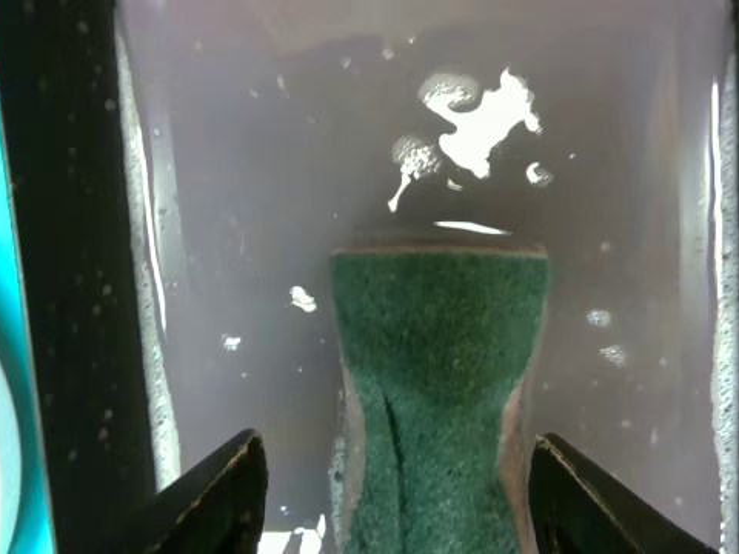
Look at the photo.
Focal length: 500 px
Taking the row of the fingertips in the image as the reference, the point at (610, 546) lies below it.
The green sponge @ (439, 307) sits 3.3cm from the gripper's fingertips.
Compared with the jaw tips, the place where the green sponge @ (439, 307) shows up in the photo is higher.
